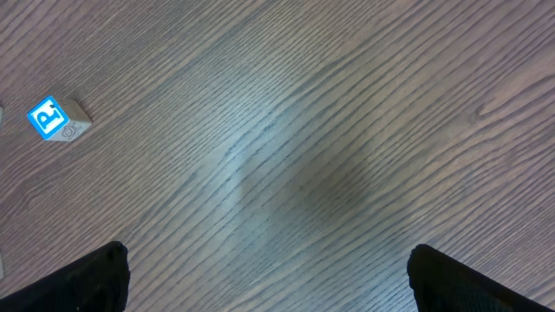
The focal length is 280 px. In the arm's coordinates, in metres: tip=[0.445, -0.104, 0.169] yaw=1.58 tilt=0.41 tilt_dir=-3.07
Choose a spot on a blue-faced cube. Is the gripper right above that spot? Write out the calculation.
Blue-faced cube: at (58, 118)
Spot straight below the gripper: (280, 188)
Gap right in the picture ≈ -0.198 m
Gap up in the picture ≈ 0.063 m
Picture right, in the arm's axes = (cos(yaw), sin(yaw)) = (cos(1.58), sin(1.58)) = (-0.009, 1.000)
Picture up, in the arm's axes = (-sin(yaw), cos(yaw)) = (-1.000, -0.009)
Move = gap right * picture right + gap up * picture up = -0.198 * (-0.009, 1.000) + 0.063 * (-1.000, -0.009) = (-0.061, -0.199) m
New position = tip + move = (0.445, -0.104) + (-0.061, -0.199) = (0.384, -0.303) m
Distance to move = sqrt((-0.061)^2 + (-0.199)^2) = 0.208 m
Lined up (within 0.02 m)? 0.208 >= 0.02, so no
